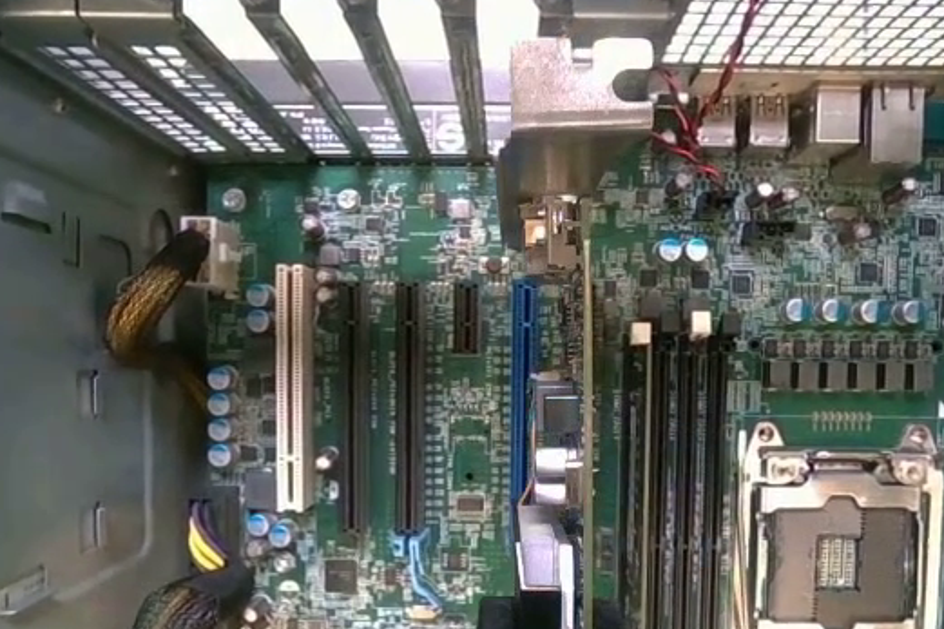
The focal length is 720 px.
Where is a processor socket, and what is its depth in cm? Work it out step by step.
Location: (841, 566)
Opposite edges: (736, 558), (941, 562)
Size in the image = sqrt((941 - 736)^2 + (562 - 558)^2) = 205 px
True size: about 7.6 cm
Depth = focal length * true size / size in the image = 720 * 7.6 / 205 = 26.7 cm
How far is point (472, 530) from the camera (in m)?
0.261
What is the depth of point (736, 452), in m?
0.258
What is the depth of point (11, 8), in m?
0.146
